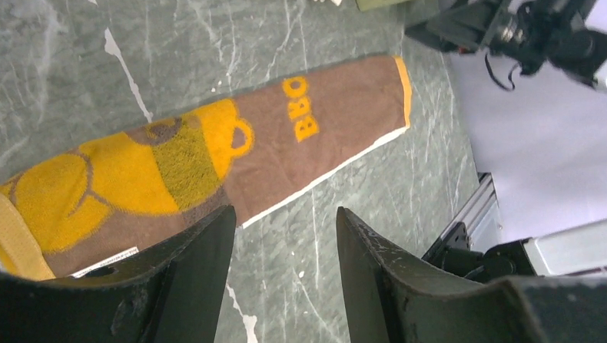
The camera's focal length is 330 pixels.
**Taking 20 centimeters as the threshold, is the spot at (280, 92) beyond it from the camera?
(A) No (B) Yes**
B

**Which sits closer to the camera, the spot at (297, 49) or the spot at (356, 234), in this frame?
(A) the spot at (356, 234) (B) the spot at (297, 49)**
A

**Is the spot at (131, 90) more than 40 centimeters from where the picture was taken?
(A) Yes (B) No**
B

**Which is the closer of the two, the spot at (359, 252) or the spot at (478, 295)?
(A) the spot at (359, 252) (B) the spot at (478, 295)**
B

